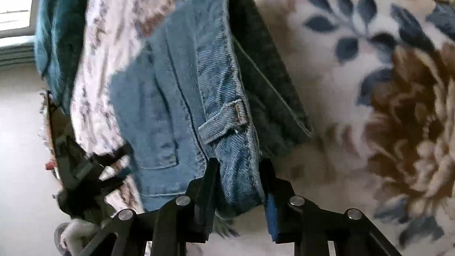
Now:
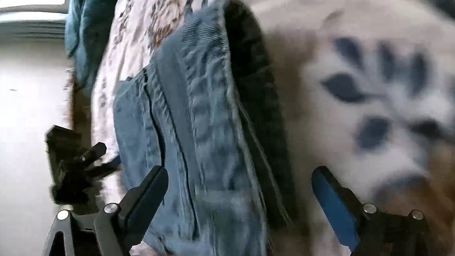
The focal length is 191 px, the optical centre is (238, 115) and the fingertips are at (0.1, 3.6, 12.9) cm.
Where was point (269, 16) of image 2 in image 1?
out of view
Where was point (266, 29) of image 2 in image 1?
out of view
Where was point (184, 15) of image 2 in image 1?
[175, 1]
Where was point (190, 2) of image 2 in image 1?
out of view
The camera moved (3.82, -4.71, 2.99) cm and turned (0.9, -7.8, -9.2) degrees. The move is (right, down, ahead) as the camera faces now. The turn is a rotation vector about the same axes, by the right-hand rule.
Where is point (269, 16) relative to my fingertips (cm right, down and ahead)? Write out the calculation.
In image 1: out of view, so can't triangulate
Depth by eye ≈ 13.5 cm
Right of the camera ≈ 2.4 cm
Down from the camera ≈ -7.8 cm
From the fingertips = (right, down, depth) - fingertips = (2.4, -7.8, 13.5) - (0.1, 3.6, 12.9) = (2.3, -11.4, 0.6) cm
Between the fingers? no
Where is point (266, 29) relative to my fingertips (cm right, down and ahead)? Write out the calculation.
In image 1: out of view, so can't triangulate
Depth by eye ≈ 13.7 cm
Right of the camera ≈ 2.2 cm
Down from the camera ≈ -6.7 cm
From the fingertips = (right, down, depth) - fingertips = (2.2, -6.7, 13.7) - (0.1, 3.6, 12.9) = (2.1, -10.3, 0.8) cm
Between the fingers? no
